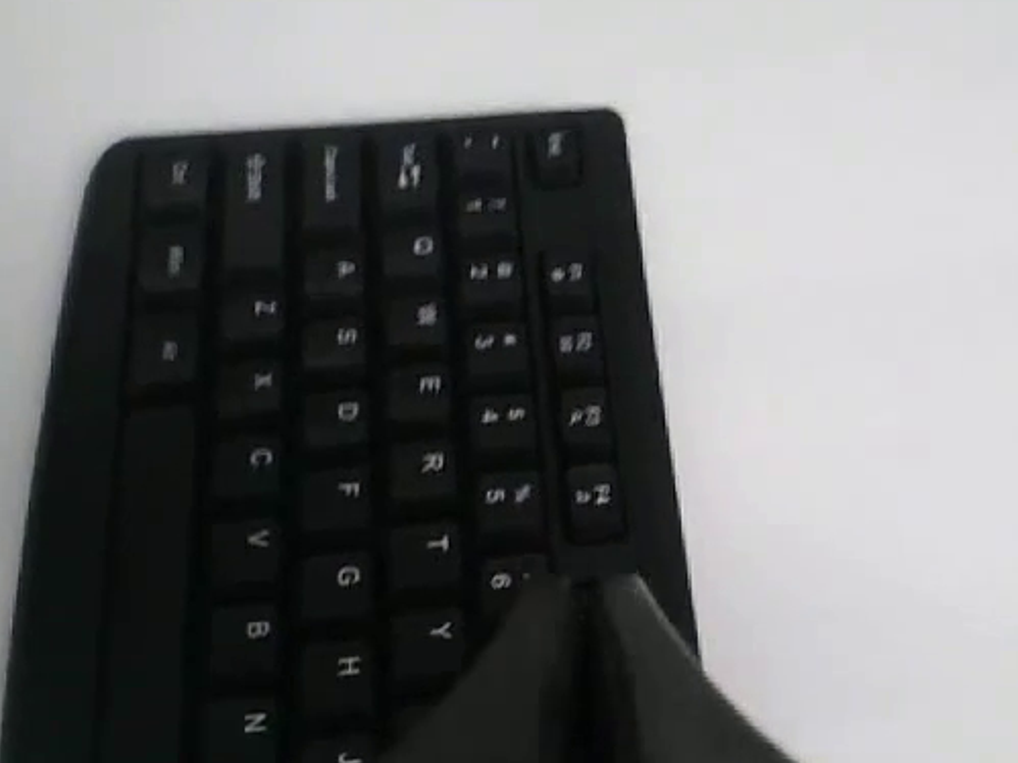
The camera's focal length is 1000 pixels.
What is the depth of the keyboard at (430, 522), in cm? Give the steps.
Physical size ≈ 14.5 cm
Opposite edges: (25, 549), (676, 507)
Size in the image = √((676 - 25)² + (549 - 507)²) = 652 px
Depth = focal length · physical size / size in the image = 1000 · 14.5 / 652 = 22.2 cm
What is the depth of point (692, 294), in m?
0.27
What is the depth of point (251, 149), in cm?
25.8
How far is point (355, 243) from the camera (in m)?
0.25
